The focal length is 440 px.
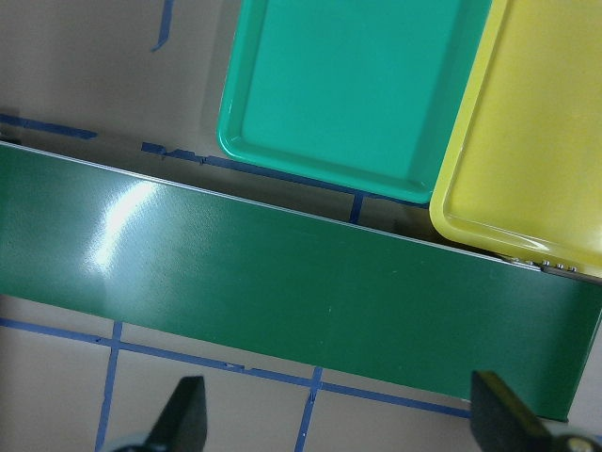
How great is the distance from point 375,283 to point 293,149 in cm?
17.2

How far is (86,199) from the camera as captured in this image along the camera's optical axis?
427 mm

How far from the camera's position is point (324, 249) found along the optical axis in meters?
0.430

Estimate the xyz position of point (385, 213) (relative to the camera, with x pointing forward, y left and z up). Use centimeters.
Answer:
(49.5, -9.3, 1.4)

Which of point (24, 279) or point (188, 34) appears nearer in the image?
point (24, 279)

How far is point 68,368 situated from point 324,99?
44.3cm

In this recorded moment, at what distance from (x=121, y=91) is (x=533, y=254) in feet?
1.577

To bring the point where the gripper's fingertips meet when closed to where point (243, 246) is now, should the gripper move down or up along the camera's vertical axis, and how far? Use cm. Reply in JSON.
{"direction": "up", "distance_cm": 3.8}

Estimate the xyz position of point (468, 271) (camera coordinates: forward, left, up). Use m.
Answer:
(0.431, -0.164, -0.045)

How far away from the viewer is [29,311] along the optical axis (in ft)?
1.711

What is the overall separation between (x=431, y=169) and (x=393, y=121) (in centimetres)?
6.6

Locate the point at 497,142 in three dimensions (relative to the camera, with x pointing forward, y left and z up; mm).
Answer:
(479, -213, 91)

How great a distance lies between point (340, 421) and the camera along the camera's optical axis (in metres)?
0.536

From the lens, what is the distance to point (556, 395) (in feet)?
1.478

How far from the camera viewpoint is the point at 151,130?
1.592ft

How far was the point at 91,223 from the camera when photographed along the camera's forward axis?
43.0 cm

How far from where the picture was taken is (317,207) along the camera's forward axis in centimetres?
49.5

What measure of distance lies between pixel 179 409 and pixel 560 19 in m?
0.526

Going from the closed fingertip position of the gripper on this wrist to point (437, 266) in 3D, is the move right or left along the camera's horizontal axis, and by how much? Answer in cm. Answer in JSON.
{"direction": "right", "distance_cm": 12.1}

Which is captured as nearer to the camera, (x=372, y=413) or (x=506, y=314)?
(x=506, y=314)

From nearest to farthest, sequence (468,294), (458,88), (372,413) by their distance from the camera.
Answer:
(468,294)
(458,88)
(372,413)

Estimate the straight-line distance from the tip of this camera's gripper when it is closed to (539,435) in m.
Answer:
0.070

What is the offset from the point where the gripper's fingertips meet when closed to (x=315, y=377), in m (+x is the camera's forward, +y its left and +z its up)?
(0.366, -0.003, -0.124)

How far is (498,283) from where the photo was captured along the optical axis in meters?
0.433

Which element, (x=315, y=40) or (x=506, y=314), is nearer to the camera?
(x=506, y=314)

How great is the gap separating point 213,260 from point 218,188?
0.097 m

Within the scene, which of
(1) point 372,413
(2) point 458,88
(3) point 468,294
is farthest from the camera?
(1) point 372,413
